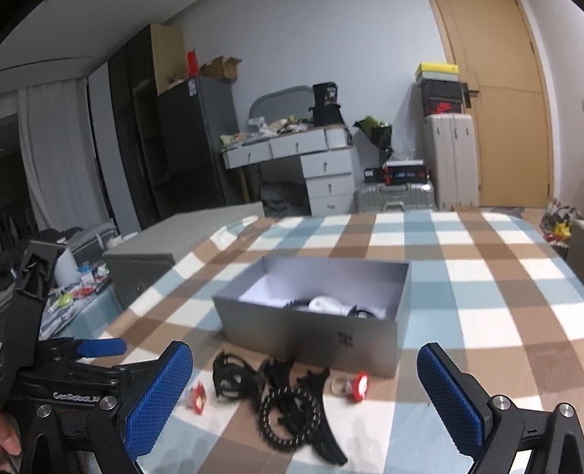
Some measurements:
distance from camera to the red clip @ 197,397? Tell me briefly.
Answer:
The z-distance from the camera to the red clip @ 197,397 is 20.4 cm.
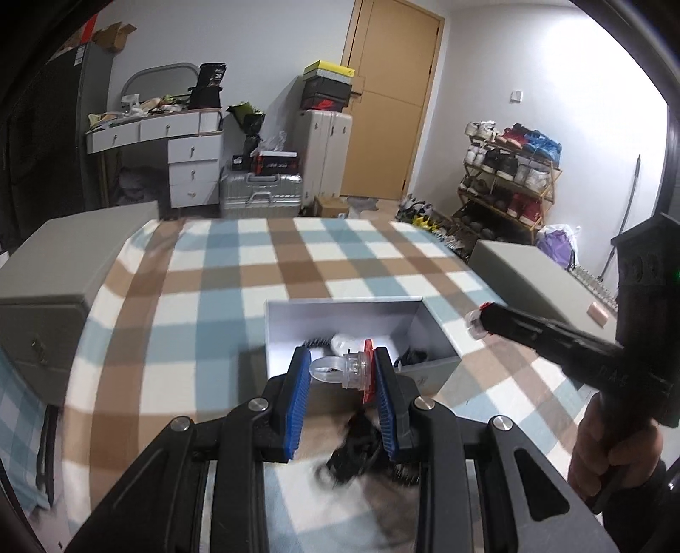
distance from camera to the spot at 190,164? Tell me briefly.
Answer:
The z-distance from the camera to the spot at 190,164 is 127.6 cm.
